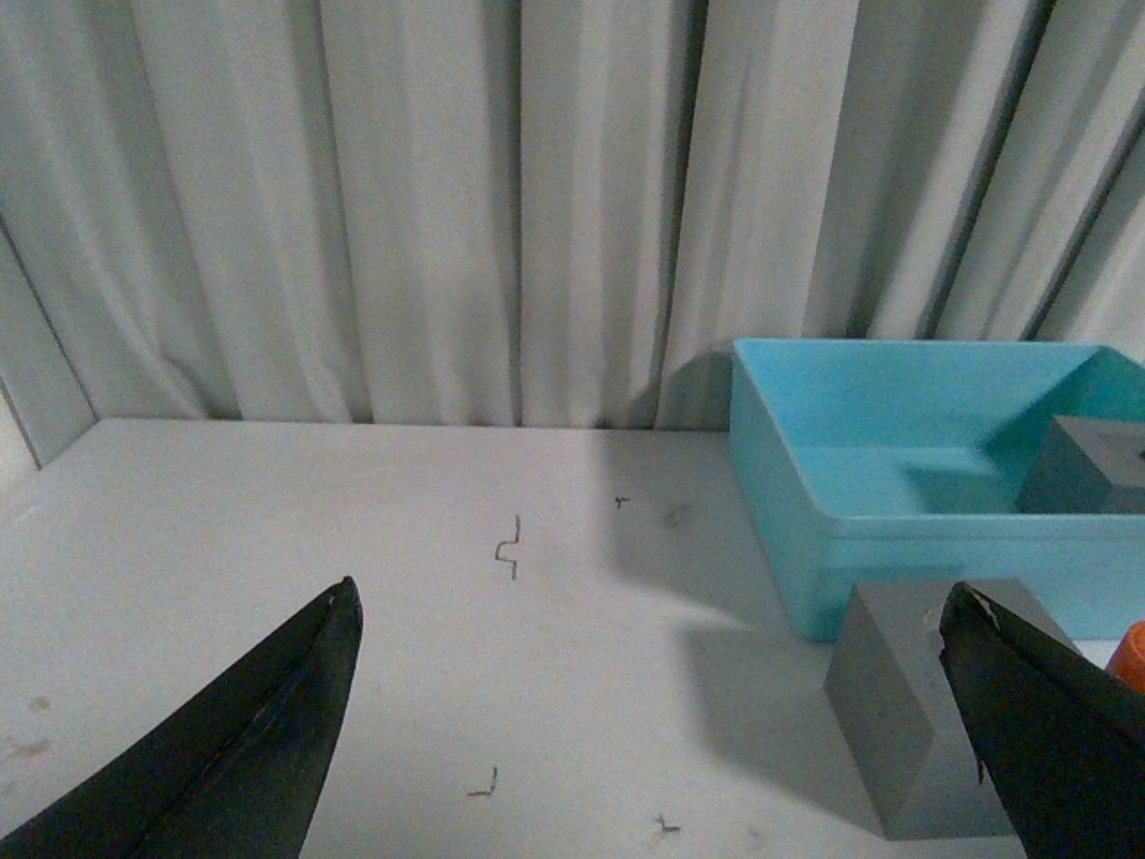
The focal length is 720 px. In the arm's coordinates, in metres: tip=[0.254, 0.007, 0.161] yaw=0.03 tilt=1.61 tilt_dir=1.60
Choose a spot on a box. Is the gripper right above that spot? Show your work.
Box: at (841, 519)
Going straight down, the gripper lands: below the picture
Gap right in the picture ≈ 0.138 m
Gap up in the picture ≈ 0.228 m
Picture right, in the arm's axes = (cos(yaw), sin(yaw)) = (cos(0.03), sin(0.03)) = (1.000, 0.030)
Picture up, in the arm's axes = (-sin(yaw), cos(yaw)) = (-0.030, 1.000)
Move = gap right × picture right + gap up × picture up = 0.138 × (1.000, 0.030) + 0.228 × (-0.030, 1.000) = (0.131, 0.232) m
New position = tip + move = (0.254, 0.007) + (0.131, 0.232) = (0.385, 0.239) m
Length of the move = √(0.131² + 0.232²) = 0.266 m
Lined up (within 0.02 m)? 0.266 ≥ 0.02, so no
